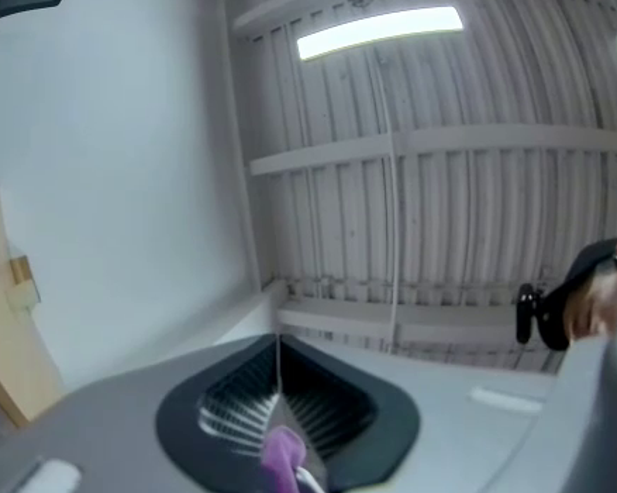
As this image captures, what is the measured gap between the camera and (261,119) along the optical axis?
6.151 ft

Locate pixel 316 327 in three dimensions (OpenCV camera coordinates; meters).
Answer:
(0.086, 0.771, 1.981)

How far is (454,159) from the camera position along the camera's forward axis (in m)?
1.462

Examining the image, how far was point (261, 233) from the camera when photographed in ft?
6.594

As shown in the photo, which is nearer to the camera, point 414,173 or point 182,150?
point 182,150

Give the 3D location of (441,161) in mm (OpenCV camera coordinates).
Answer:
(1066, -645, 1501)

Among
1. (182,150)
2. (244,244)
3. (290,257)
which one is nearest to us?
(182,150)

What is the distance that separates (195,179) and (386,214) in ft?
5.157

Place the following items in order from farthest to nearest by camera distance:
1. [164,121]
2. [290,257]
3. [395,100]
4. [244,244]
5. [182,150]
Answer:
[290,257] → [244,244] → [395,100] → [182,150] → [164,121]

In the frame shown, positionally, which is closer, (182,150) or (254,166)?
(182,150)

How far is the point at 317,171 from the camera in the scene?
6.127ft

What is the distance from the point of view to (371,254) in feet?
6.326

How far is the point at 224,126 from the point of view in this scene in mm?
1609

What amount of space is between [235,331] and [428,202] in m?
1.835

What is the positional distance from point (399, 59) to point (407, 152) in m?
0.842

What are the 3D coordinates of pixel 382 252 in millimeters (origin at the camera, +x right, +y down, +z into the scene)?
(660, 60, 1889)

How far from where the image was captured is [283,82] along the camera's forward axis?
1.692 meters

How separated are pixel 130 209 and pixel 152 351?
93.5cm

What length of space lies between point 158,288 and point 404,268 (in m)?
1.934

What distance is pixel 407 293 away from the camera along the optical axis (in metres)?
1.896

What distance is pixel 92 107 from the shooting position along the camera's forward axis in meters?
0.642

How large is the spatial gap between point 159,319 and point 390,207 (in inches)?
76.23

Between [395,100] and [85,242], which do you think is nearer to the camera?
[85,242]
